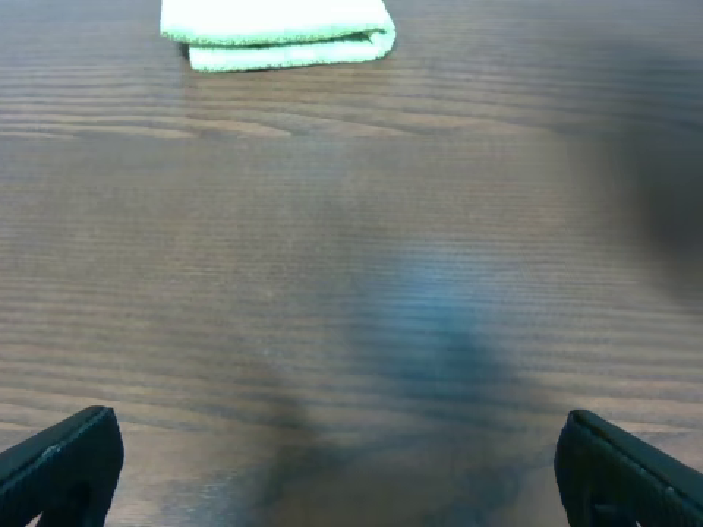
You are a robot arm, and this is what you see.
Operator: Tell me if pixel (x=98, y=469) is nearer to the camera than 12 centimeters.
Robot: yes
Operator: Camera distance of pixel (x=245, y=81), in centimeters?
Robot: Maybe 32.7 centimeters.
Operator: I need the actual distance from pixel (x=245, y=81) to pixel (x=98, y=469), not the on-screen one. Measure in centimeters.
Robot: Around 29.3 centimeters.
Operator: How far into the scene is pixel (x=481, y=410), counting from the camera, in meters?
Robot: 0.198 meters.
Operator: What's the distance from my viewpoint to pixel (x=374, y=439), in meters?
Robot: Roughly 0.191 meters.
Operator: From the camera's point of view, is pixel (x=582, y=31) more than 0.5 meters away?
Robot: no
